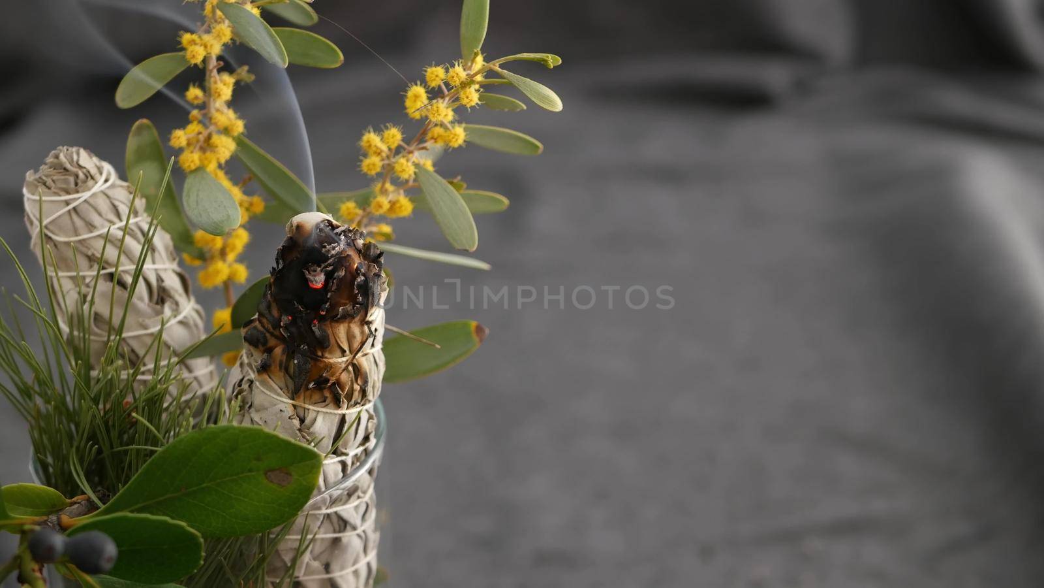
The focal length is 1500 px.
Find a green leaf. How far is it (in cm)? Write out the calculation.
Position in the image: (224, 481)
Edge pixels: (91, 515), (318, 471)
Size in the image = √((318 − 91)² + (515 − 471)²) = 231 px
Actual size ≈ 5.3 cm
Distance = focal length × actual size ÷ size in the image = 1500 × 5.3 ÷ 231 = 34.4 cm
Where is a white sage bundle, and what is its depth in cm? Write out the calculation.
Position in the image: (93, 243)
Edge pixels: (45, 161), (198, 391)
Size in the image = √((198 − 45)² + (391 − 161)²) = 276 px
Actual size ≈ 7.6 cm
Distance = focal length × actual size ÷ size in the image = 1500 × 7.6 ÷ 276 = 41.3 cm
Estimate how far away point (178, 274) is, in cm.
43.0
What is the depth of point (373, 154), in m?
0.389
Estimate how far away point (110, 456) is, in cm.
40.3
